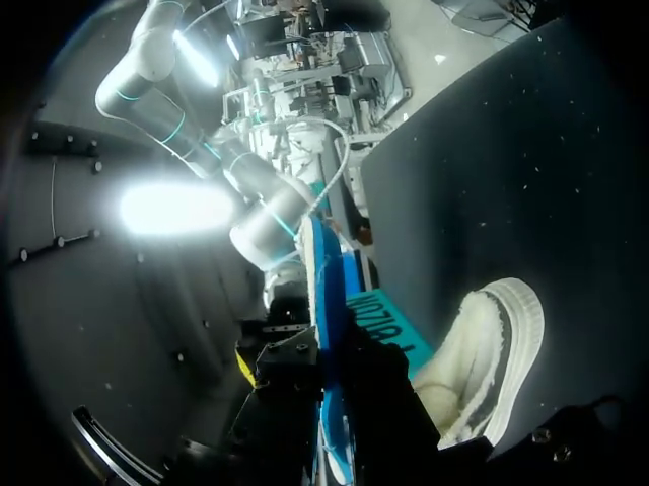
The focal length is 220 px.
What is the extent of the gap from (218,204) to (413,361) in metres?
4.025

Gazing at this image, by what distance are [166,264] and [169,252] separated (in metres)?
0.190

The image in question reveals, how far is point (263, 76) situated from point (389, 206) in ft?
5.735

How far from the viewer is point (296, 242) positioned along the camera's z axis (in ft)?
1.245

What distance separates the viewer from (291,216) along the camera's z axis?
36.6cm

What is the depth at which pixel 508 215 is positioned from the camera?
0.131m

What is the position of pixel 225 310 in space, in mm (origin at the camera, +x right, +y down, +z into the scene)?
(-2250, 1286, 4053)

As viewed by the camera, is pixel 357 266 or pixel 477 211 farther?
pixel 357 266

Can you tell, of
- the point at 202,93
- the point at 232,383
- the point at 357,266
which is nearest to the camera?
the point at 357,266

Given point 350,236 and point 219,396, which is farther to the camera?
point 219,396

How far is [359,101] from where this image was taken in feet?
7.920

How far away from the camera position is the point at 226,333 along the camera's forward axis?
12.645 ft

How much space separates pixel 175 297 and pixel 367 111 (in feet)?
11.680

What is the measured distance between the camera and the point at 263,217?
0.361m

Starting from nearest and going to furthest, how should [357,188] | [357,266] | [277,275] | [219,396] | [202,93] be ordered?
[277,275] < [357,188] < [357,266] < [219,396] < [202,93]

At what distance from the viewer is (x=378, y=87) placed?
153.7cm

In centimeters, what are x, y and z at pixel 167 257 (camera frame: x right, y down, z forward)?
(-228.1, 10.6, 235.8)

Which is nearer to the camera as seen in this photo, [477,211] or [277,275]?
[477,211]

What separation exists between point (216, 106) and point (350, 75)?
4305 mm

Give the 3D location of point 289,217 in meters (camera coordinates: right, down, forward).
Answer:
(-0.072, -0.057, 0.366)

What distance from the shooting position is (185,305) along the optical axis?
254.7 cm

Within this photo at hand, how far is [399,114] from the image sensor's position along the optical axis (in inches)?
62.13

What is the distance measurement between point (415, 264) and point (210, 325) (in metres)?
4.070
